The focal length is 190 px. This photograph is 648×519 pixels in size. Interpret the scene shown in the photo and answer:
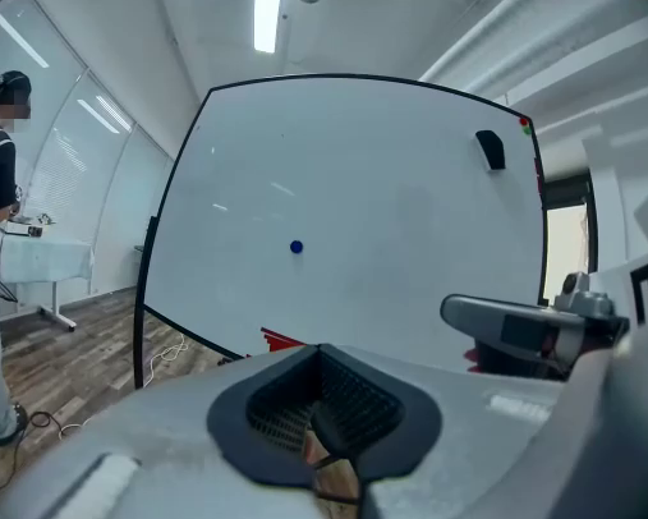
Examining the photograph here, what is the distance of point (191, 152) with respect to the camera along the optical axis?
52.3cm

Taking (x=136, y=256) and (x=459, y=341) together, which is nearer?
(x=459, y=341)

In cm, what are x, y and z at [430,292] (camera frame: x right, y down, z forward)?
(23.2, 7.4, 39.8)

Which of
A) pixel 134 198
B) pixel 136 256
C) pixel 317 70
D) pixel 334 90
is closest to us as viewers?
pixel 334 90

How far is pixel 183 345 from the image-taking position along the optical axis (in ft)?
5.12

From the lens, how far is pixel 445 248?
1.301ft

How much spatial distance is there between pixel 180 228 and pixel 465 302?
2.243 feet

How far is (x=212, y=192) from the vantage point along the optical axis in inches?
19.48

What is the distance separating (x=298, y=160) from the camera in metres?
0.46

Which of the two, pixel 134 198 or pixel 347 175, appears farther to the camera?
pixel 134 198

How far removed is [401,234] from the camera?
0.41 meters

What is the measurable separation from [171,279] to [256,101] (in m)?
0.64

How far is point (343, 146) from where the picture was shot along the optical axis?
1.453ft

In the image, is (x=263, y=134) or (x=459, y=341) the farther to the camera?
(x=263, y=134)

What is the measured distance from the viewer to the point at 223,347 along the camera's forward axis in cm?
46.2

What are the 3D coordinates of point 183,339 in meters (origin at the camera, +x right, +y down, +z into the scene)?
(-1.447, 0.867, 1.663)

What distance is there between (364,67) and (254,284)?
2374 mm

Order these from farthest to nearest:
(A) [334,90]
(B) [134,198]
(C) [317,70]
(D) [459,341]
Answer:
(B) [134,198]
(C) [317,70]
(A) [334,90]
(D) [459,341]

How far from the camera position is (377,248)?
0.42m

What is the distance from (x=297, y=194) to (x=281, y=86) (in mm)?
415

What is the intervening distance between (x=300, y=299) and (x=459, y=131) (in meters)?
0.60

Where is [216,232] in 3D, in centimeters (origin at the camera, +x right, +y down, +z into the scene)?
(-29.8, -7.4, 48.4)

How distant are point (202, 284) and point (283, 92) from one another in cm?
64.5
